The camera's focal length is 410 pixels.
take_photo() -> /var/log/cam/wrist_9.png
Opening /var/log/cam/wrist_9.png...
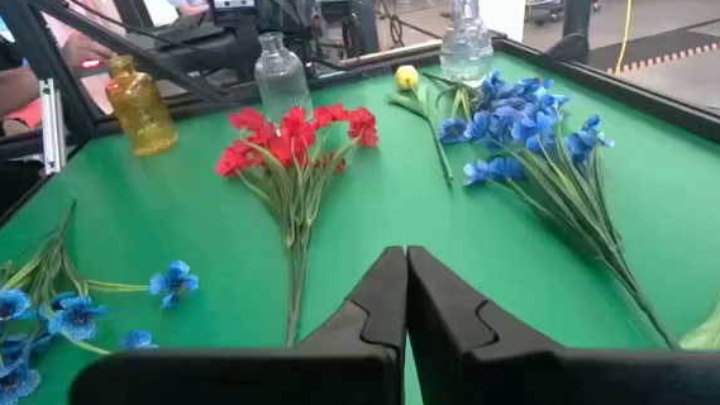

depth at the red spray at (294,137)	41 centimeters
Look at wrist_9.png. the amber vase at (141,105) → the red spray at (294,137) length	27 centimeters
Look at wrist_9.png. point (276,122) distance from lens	53 centimeters
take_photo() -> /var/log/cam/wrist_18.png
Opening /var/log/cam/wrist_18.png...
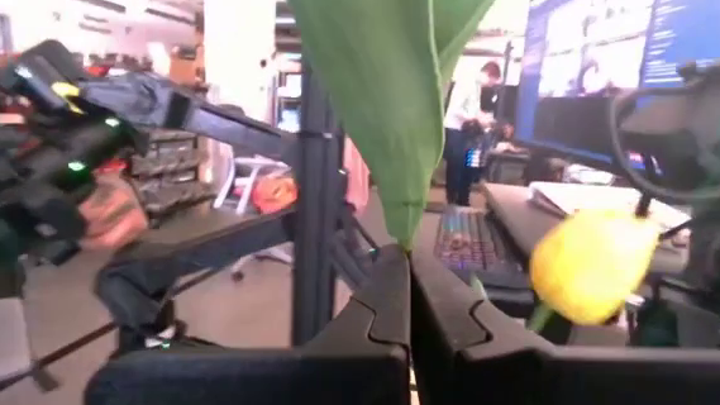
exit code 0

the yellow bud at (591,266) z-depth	15 centimeters
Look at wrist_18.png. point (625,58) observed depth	71 centimeters
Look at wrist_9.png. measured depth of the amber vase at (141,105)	55 centimeters
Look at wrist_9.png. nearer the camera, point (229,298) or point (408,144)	Point (229,298)
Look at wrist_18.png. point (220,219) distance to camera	366 centimeters
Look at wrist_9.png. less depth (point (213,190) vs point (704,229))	Point (704,229)
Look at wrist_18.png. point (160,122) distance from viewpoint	44 centimeters
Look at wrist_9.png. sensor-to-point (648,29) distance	319 centimeters
